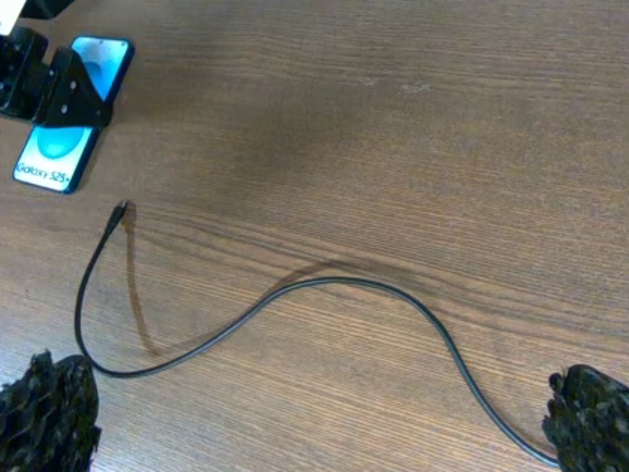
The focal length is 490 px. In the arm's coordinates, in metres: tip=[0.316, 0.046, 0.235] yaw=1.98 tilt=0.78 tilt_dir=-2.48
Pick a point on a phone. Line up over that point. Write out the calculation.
Phone: pixel (59, 148)
Spot straight below the gripper: (424, 374)
Gap right in the picture ≈ -0.322 m
Gap up in the picture ≈ 0.195 m
Picture right, in the arm's axes = (cos(yaw), sin(yaw)) = (cos(1.98), sin(1.98)) = (-0.398, 0.917)
Picture up, in the arm's axes = (-sin(yaw), cos(yaw)) = (-0.917, -0.398)
Move = gap right × picture right + gap up × picture up = -0.322 × (-0.398, 0.917) + 0.195 × (-0.917, -0.398) = (-0.051, -0.373) m
Goal = tip + move = (0.316, 0.046) + (-0.051, -0.373) = (0.265, -0.327) m
Distance to move = √((-0.051)² + (-0.373)²) = 0.376 m
Lined up already (within 0.02 m)? 0.376 ≥ 0.02, so no
